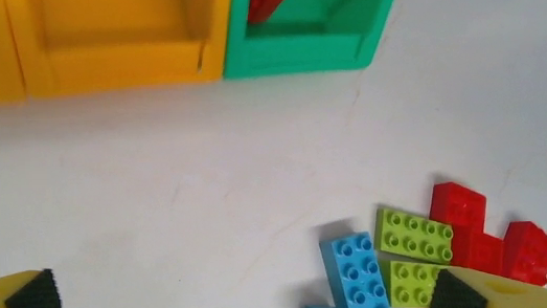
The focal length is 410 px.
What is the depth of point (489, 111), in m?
0.382
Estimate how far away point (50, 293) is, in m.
0.093
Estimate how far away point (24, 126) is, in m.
0.263
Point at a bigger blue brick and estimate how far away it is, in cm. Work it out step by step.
Position in the image: (350, 262)
Opposite edges: (332, 290), (380, 277)
Size in pixels = √((380 - 332)² + (290 - 277)²) = 50 px
True size ≈ 3.5 cm
Distance from the camera = focal length × true size / size in pixels = 410 × 3.5 / 50 = 28.7 cm
